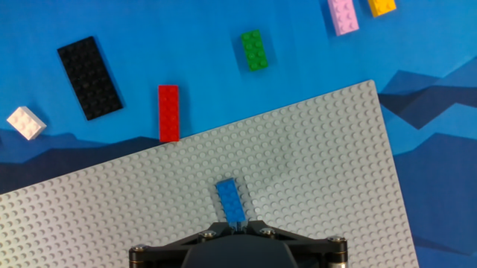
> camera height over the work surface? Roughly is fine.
about 30 centimeters
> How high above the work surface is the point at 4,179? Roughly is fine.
about 0 centimeters
